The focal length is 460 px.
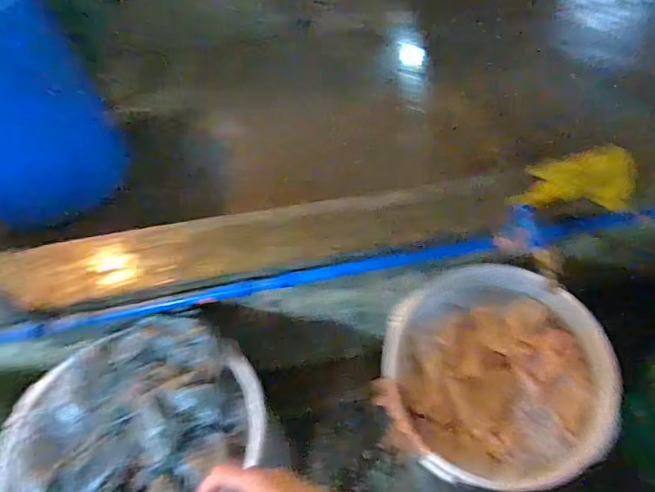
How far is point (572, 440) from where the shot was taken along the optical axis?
80.1 centimetres

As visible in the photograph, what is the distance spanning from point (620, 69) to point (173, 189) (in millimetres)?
1655

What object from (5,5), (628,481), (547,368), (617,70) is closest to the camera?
(628,481)

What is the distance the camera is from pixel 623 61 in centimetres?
102.6

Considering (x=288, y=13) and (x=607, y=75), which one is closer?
(x=607, y=75)

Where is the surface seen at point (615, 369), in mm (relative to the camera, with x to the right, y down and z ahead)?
(549, 236, 797)

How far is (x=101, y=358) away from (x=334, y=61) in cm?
162.3

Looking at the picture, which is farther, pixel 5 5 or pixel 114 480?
pixel 5 5

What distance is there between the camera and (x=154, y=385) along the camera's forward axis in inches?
35.11

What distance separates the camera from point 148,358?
0.922m

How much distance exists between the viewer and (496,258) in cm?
98.5

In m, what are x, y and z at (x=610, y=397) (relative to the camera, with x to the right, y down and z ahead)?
(0.530, 0.285, 0.783)

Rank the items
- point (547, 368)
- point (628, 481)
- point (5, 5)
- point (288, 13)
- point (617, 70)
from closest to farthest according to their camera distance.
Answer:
point (628, 481)
point (547, 368)
point (617, 70)
point (5, 5)
point (288, 13)

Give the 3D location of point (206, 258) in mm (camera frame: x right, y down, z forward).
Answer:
(-249, 29, 1060)

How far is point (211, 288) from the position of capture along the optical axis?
1.061 m

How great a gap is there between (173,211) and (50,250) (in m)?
1.118

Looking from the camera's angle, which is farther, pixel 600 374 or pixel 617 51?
pixel 617 51

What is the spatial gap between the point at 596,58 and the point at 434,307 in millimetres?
772

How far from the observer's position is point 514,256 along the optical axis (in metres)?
0.967

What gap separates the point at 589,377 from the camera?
0.817m

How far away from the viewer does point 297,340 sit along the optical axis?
1.304 m

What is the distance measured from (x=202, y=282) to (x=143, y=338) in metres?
0.170

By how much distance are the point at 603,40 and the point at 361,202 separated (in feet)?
2.451
